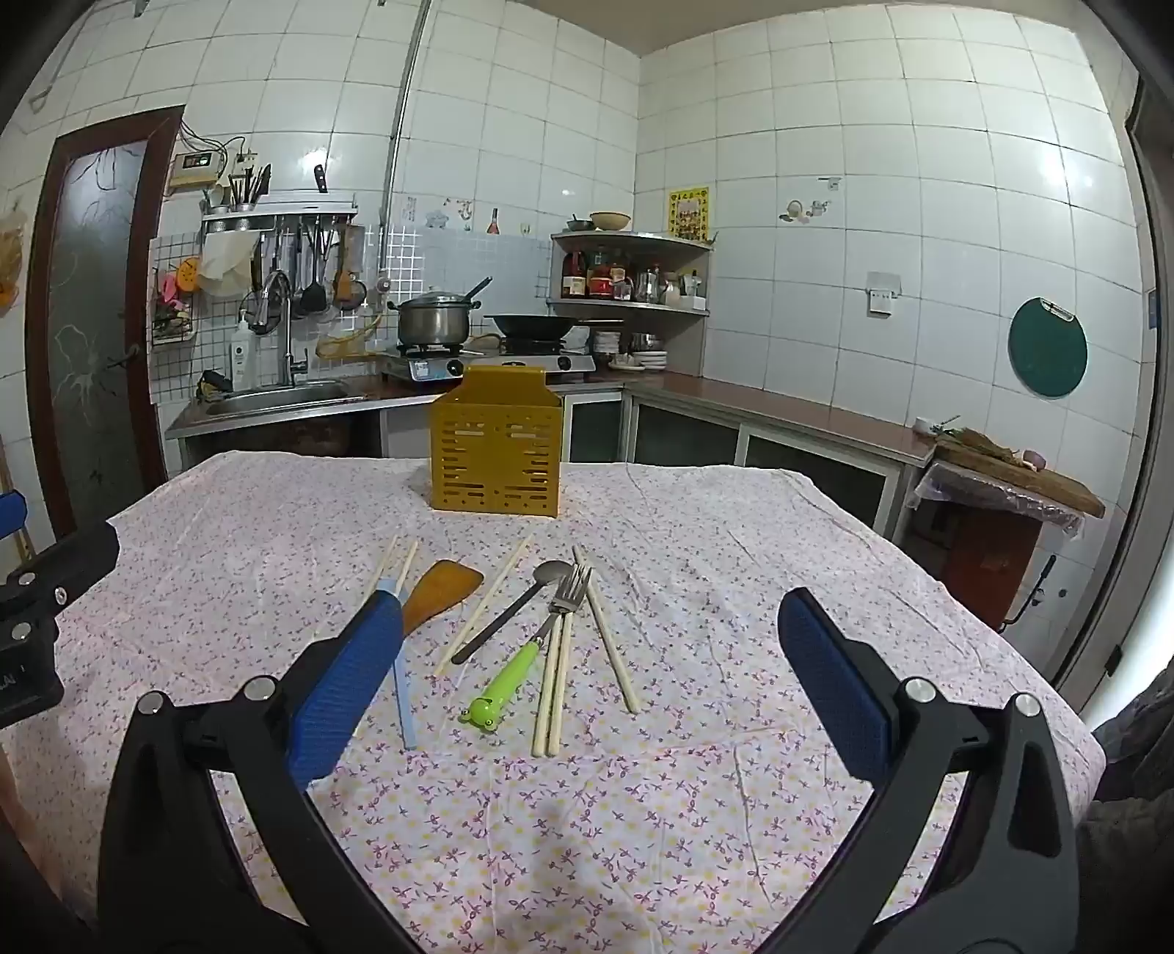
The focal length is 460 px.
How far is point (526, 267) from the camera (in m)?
1.892
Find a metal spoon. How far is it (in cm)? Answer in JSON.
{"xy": [552, 571], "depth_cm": 40.4}
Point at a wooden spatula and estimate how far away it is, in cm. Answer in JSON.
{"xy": [446, 584], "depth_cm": 36.4}
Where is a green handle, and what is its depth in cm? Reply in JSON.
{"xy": [483, 710], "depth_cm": 23.2}
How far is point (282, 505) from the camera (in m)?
0.463
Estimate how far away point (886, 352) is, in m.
1.384
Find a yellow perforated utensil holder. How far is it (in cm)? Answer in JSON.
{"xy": [499, 425], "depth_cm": 49.3}
